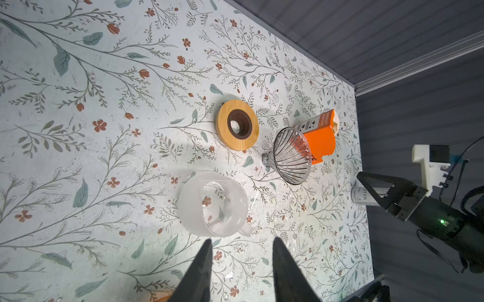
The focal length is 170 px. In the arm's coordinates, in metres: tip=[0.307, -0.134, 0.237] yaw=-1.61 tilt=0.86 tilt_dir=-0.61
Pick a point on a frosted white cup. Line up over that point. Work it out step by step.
Frosted white cup: at (212, 203)
Where the gripper would land: (166, 212)
Offset right in the picture ≈ 0.082 m
Offset up in the picture ≈ 0.010 m
Picture right, in the arm's axes = (cos(yaw), sin(yaw)) = (cos(-1.61), sin(-1.61)) = (-0.039, -0.999)
Picture up, in the arm's axes = (-sin(yaw), cos(yaw)) = (0.999, -0.039)
Move = offset right × picture right + offset up × picture up = 0.082 × (-0.039, -0.999) + 0.010 × (0.999, -0.039) = (0.007, -0.082) m
New position = tip + move = (0.307, -0.134) + (0.007, -0.082) = (0.314, -0.216) m
Distance to move = √(0.007² + (-0.082)²) = 0.082 m
Lined up before moving (within 0.02 m)? 0.082 ≥ 0.02, so no
